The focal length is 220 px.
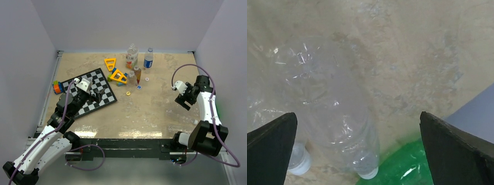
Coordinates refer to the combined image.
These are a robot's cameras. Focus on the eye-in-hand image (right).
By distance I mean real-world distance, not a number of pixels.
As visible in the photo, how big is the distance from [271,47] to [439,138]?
0.168 meters

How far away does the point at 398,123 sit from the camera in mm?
306

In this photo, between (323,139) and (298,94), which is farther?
(323,139)

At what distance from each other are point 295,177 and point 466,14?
29.7 cm

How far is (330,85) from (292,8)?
0.088 meters

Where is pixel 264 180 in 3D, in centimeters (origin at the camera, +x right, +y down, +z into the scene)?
(-4.8, 4.0, 9.7)

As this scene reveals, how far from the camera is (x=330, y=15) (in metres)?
0.204

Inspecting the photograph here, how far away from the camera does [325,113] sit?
10.16 inches

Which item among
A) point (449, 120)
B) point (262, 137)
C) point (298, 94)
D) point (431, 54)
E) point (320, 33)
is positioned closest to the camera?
point (262, 137)

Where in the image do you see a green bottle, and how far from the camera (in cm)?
(400,182), 29.8 cm

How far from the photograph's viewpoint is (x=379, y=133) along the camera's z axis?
304mm

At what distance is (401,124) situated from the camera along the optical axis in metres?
0.309

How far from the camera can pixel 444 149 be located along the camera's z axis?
10.7 cm

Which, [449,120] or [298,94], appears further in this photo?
[449,120]

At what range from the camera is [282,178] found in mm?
119

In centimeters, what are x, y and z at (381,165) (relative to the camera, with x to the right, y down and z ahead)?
(1.6, 10.6, 32.5)

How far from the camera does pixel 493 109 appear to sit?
1.080ft

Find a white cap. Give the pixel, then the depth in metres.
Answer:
(366,172), 0.305 metres

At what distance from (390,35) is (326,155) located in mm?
176
